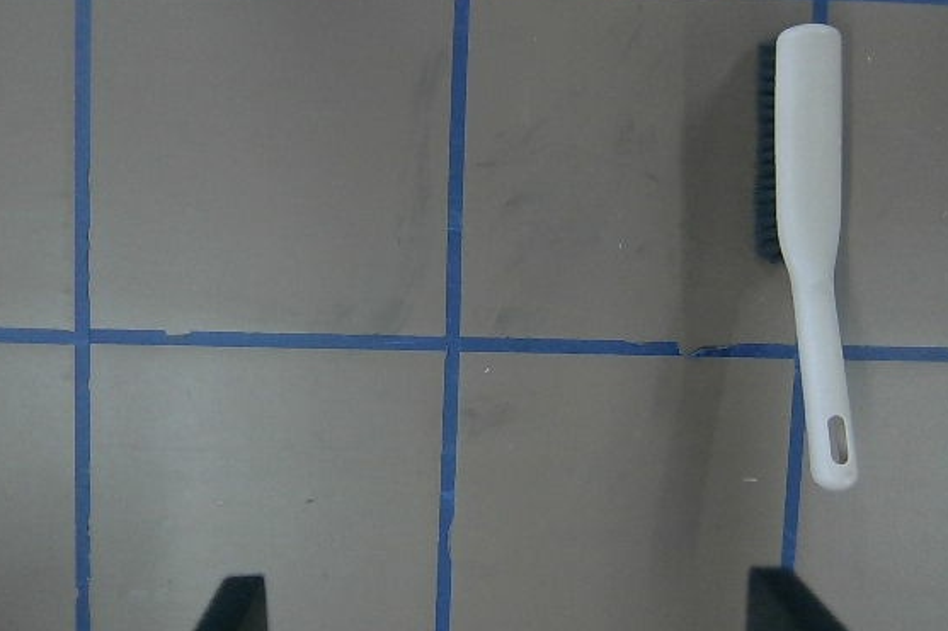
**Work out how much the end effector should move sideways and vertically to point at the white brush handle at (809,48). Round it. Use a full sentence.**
The alignment correction needed for the white brush handle at (809,48) in the tool frame is 21 cm to the right and 19 cm up.

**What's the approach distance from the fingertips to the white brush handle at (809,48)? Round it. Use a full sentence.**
The approach depth from the fingertips to the white brush handle at (809,48) is about 34 cm.

